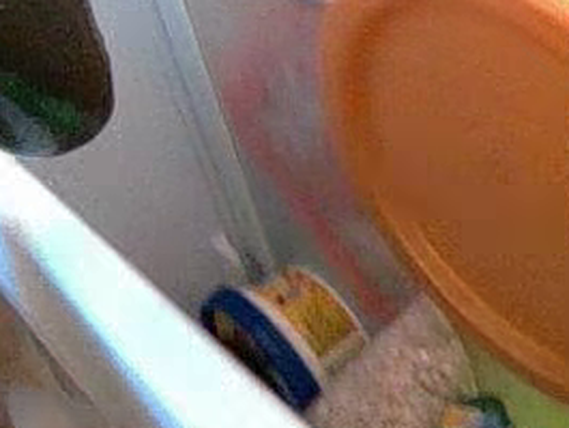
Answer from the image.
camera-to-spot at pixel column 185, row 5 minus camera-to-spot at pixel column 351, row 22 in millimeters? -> 200 mm
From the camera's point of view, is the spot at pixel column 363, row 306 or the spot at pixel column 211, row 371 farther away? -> the spot at pixel column 363, row 306
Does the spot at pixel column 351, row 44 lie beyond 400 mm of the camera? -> no
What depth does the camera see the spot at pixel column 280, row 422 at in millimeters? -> 118 mm
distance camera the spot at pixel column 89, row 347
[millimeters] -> 140 mm
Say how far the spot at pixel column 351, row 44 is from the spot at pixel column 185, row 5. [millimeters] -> 213 mm
